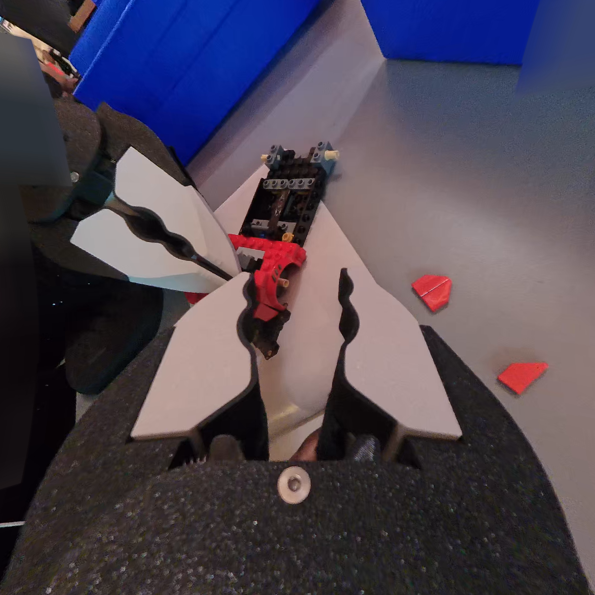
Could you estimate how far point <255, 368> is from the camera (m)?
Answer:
0.077 meters.
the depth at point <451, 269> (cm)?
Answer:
12.8 centimeters.
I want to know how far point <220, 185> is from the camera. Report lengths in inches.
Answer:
10.1 inches.
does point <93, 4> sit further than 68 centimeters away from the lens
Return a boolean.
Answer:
True
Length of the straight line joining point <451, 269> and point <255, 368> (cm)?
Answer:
10.3 centimeters.
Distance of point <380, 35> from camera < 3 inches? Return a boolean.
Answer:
False
